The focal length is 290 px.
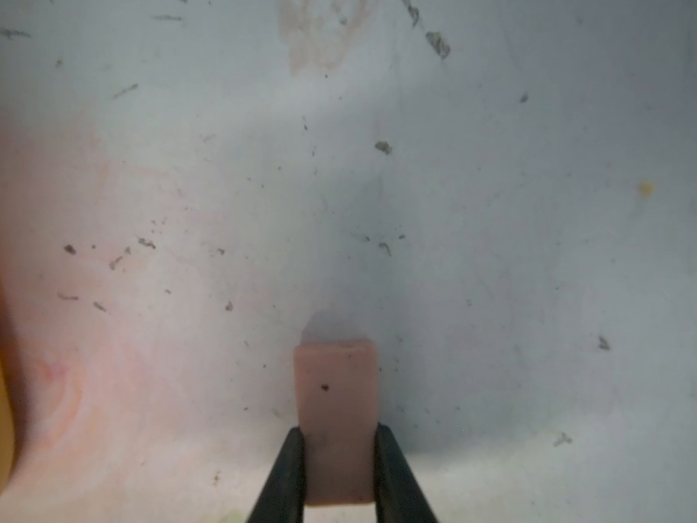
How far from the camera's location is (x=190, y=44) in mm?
92

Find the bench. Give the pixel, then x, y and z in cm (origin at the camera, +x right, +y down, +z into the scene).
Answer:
(498,227), at (4.7, -1.0, 9.6)

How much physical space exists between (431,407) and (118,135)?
132mm

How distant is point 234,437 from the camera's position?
0.319 ft

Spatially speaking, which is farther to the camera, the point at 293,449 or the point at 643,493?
the point at 643,493

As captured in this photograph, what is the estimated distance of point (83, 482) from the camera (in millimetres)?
97

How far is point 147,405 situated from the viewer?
96mm

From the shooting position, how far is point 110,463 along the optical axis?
0.097 meters

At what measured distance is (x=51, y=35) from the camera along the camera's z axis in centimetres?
9.0

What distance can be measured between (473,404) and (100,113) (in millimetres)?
151

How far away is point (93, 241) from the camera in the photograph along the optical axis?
93 mm

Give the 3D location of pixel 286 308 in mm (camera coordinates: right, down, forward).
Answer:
(-21, 15, 96)

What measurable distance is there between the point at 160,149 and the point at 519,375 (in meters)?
0.135

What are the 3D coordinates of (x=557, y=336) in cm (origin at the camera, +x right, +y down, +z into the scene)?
(6.7, 2.3, 9.8)

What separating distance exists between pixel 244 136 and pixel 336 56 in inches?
1.45

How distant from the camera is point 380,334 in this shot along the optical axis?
9.7 centimetres
